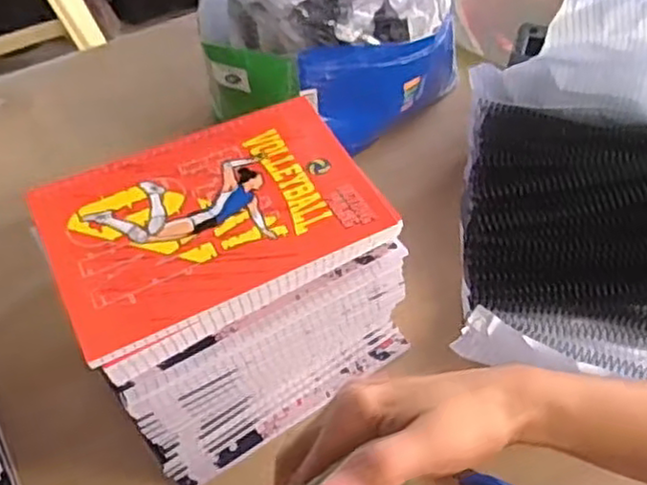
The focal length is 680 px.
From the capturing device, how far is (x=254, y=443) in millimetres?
516

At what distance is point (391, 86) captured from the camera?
624mm

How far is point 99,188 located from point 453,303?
273 millimetres

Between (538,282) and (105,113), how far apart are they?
0.520 meters

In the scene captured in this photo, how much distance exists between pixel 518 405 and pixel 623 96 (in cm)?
40.2

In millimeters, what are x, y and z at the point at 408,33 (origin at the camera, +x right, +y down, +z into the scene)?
(76, -177, 595)

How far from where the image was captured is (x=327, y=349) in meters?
0.517

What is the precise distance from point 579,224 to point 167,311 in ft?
1.090

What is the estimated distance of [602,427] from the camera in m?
0.300

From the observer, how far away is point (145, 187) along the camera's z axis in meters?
0.489

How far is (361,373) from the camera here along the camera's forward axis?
53.8 cm

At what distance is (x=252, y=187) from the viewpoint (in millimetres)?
478

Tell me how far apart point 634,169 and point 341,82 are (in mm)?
264

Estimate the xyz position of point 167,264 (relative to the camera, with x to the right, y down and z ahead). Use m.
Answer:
(-0.091, 0.015, 0.445)

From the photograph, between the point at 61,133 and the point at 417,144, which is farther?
the point at 61,133

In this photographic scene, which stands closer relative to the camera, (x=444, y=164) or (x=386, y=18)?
(x=386, y=18)

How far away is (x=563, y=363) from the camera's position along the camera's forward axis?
45.4 centimetres

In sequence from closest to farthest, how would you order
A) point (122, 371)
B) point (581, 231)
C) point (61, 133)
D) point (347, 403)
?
1. point (347, 403)
2. point (122, 371)
3. point (581, 231)
4. point (61, 133)

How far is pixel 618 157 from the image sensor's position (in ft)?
1.858

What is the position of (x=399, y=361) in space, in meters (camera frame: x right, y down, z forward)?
(0.063, 0.096, 0.542)

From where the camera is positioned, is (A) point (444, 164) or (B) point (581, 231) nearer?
(B) point (581, 231)

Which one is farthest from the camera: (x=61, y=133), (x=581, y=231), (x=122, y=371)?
(x=61, y=133)

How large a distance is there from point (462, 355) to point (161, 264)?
0.224 meters
